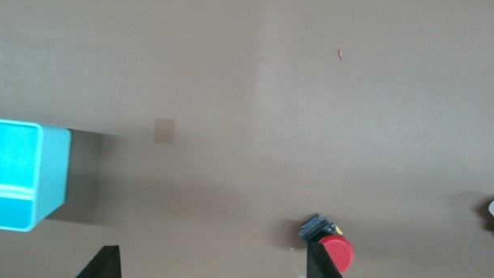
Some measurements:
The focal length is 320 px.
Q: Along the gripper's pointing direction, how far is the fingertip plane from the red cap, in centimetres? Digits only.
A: 14
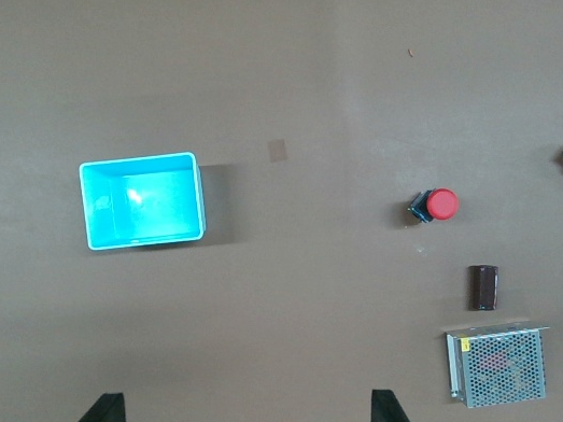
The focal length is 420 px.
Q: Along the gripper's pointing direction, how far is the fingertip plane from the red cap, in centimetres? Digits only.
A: 36
